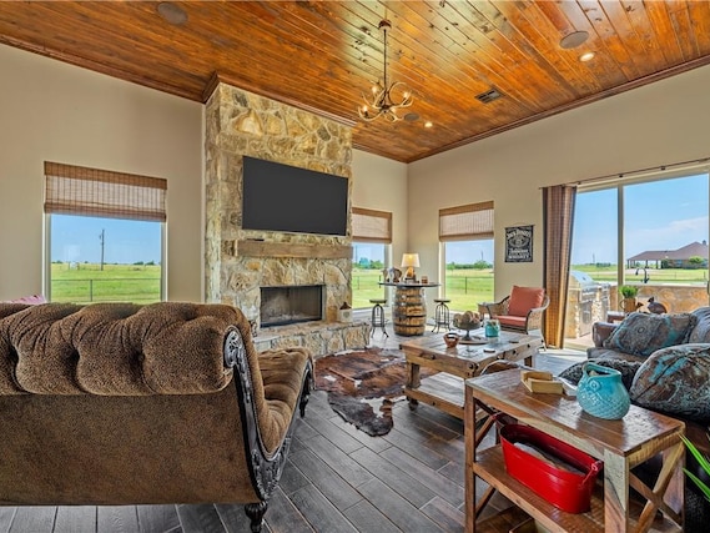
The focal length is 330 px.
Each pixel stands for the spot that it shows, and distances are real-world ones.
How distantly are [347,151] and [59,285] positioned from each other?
154 inches

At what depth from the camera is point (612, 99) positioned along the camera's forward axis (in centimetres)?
409

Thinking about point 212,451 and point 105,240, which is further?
point 105,240

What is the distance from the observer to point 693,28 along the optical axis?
9.75ft

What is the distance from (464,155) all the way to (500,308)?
9.04 feet

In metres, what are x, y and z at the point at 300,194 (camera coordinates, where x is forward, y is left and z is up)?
(4.53, 0.74, 0.98)

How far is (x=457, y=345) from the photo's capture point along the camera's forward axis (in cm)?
270

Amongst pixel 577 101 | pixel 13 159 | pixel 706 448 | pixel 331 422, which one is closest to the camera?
pixel 706 448

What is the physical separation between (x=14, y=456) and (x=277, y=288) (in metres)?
3.49

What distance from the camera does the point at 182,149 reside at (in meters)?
4.29

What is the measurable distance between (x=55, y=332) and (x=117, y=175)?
3.67 metres

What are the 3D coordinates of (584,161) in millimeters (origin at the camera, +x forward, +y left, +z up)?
(4368, -3029, 1383)

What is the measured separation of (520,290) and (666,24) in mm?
3062

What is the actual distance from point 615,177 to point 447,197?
251 centimetres

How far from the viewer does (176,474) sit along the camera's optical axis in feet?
3.90

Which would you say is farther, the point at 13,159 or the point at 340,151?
the point at 340,151

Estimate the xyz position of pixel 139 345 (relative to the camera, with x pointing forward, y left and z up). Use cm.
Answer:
(95, 61, -22)

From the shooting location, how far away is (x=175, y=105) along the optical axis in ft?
13.8

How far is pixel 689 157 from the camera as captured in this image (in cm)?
359

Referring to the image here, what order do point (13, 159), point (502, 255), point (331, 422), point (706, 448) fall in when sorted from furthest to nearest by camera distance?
1. point (502, 255)
2. point (13, 159)
3. point (331, 422)
4. point (706, 448)

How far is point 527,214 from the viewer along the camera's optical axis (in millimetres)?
4953

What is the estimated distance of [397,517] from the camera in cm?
154
